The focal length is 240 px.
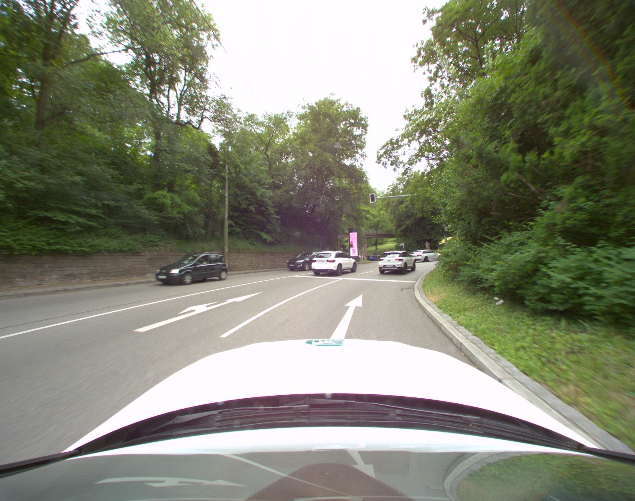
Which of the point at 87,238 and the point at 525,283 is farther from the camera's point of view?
the point at 87,238

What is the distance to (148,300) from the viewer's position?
7.22 metres

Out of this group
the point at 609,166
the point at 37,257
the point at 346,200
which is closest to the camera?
the point at 609,166

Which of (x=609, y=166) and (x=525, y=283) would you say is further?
(x=525, y=283)

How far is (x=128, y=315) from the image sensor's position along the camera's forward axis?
18.2 ft

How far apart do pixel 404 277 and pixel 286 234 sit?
1700 centimetres

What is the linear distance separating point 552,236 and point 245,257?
21.5m

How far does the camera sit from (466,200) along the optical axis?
6403 millimetres

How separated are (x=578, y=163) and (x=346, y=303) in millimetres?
5428

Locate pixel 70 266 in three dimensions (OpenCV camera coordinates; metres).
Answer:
(-12.19, 0.81, 11.50)

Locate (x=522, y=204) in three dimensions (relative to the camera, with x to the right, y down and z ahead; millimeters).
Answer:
(3870, -842, 4576)

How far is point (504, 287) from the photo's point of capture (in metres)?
5.06

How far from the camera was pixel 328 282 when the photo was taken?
11.8 m

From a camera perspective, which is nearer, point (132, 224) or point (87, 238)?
point (87, 238)

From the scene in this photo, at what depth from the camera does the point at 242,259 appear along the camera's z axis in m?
21.9

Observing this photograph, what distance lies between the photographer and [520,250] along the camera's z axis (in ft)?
12.9

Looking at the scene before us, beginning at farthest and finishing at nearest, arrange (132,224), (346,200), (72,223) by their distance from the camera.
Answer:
(346,200)
(132,224)
(72,223)

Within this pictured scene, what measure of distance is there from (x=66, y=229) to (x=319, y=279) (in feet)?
43.6

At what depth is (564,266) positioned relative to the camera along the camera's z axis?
3.31 meters

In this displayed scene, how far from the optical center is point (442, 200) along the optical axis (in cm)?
767

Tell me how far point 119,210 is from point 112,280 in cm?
482

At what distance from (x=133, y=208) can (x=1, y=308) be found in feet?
37.5

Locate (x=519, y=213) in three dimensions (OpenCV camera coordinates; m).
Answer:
(4.04, -0.72, 4.87)
